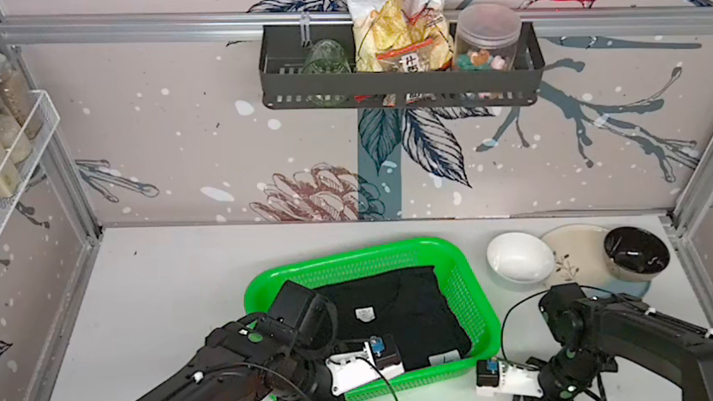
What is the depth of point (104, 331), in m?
1.077
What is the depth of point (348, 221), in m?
1.277
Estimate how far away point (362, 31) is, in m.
0.855
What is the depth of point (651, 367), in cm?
64.7
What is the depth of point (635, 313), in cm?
70.7
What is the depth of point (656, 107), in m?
1.122
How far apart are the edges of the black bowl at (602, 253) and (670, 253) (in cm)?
12.2
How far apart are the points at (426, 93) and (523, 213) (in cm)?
48.1
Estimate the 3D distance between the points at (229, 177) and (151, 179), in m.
0.151
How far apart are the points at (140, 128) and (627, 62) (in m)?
0.852
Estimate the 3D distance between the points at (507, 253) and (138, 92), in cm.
70.8
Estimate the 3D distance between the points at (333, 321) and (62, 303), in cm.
69.4
